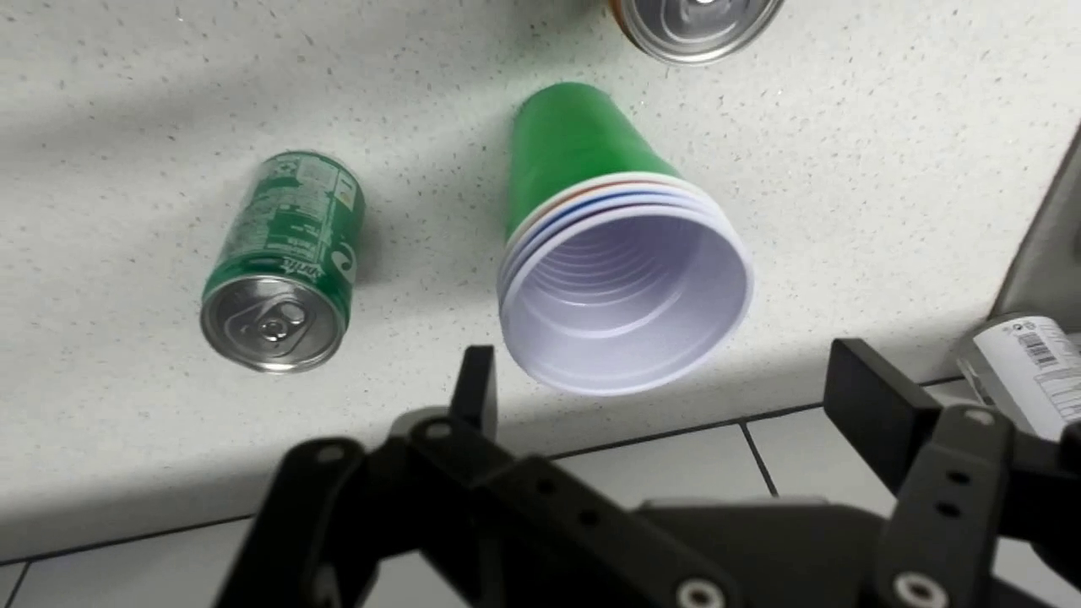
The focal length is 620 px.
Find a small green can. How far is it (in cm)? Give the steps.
Pixel: (279, 284)
Edge pixels: (228, 236), (352, 290)
Size in the image = sqrt((352 - 228)^2 + (290 - 236)^2) = 135 px
Physical size: about 5.5 cm
Distance from the camera = focal length * physical size / size in the image = 620 * 5.5 / 135 = 25.3 cm
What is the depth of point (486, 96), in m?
0.31
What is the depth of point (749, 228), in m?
0.38
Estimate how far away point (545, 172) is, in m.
0.24
